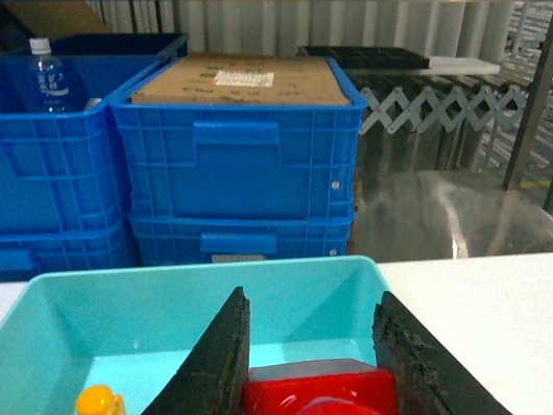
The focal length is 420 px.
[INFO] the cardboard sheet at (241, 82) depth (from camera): 665 mm
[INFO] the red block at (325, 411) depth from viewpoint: 70 mm
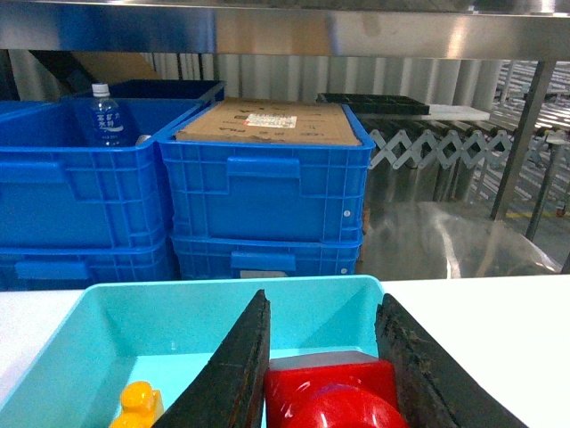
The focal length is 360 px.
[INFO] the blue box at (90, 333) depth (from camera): 365 mm
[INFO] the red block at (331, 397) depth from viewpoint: 69 mm
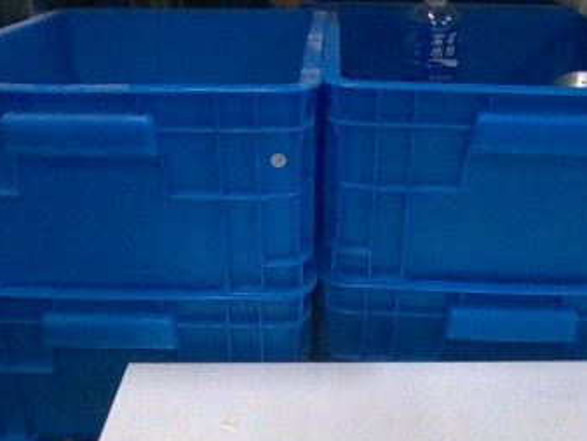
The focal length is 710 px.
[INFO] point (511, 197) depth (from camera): 524 mm
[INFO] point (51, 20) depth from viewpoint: 814 mm
